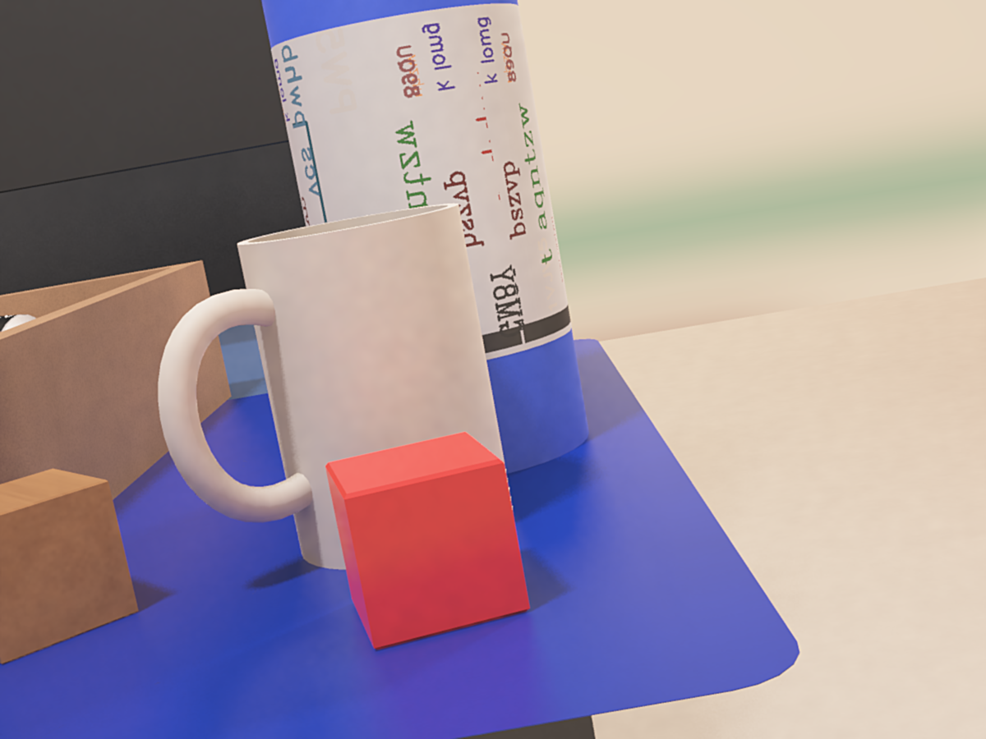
| the spot at (591, 406) vs the cube at (427, 538) depth delta | 22 centimetres |
| line length the mug at (338, 360) to the cube at (427, 538) | 7 centimetres |
| estimated depth of the mug at (338, 360) | 36 centimetres |
